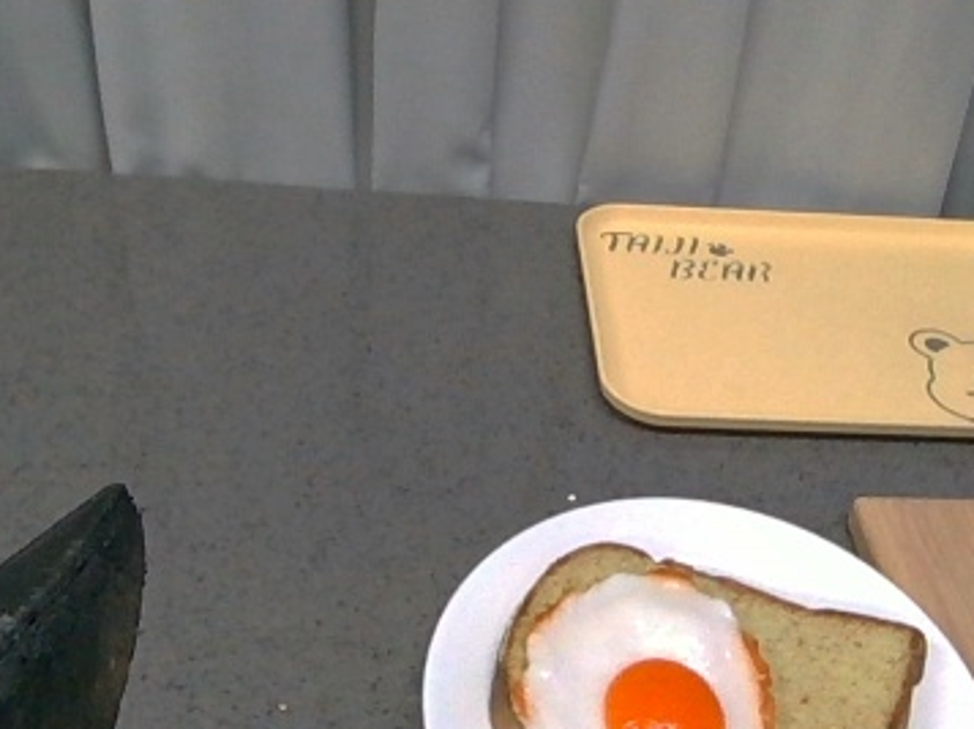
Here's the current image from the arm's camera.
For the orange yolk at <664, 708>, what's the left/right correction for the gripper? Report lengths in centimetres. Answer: 4.5 cm right or so.
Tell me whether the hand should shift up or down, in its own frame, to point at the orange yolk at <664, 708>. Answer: Shift down.
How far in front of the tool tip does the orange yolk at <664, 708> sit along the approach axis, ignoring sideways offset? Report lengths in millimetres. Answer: 160 mm in the pointing direction.
